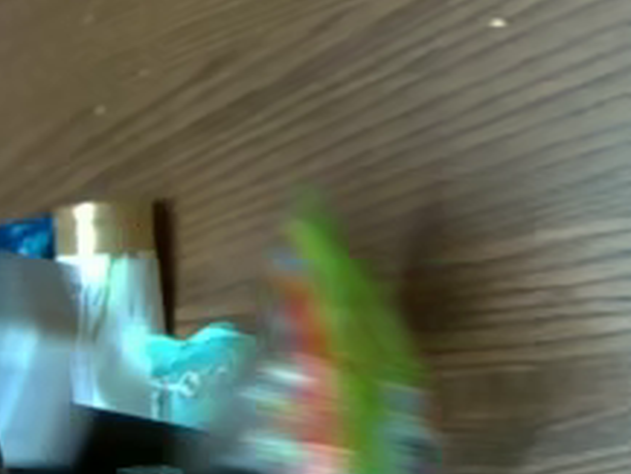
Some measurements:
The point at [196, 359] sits 44.5 cm from the camera.
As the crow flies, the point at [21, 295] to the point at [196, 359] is 20.7 cm.
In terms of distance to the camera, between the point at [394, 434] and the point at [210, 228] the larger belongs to the point at [210, 228].
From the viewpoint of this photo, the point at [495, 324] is 39.9 cm away.
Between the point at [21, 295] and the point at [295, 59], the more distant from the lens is the point at [295, 59].
